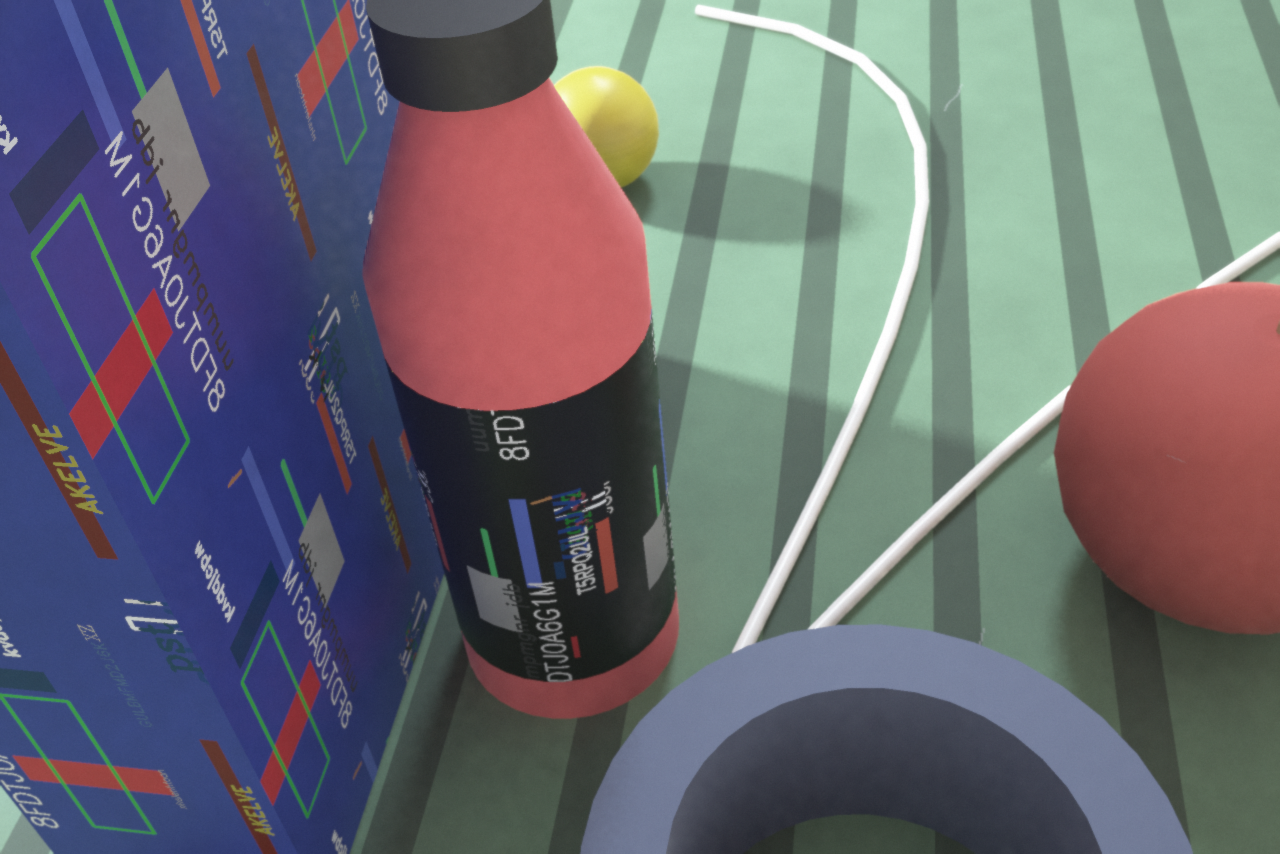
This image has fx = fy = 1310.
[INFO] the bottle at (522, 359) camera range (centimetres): 23.4
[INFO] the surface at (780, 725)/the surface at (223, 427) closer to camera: surface at (223, 427)
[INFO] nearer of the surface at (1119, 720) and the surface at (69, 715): surface at (69, 715)
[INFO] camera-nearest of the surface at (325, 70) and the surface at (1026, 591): surface at (325, 70)
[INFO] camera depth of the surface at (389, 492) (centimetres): 30.2
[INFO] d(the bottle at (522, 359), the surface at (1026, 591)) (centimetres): 16.0
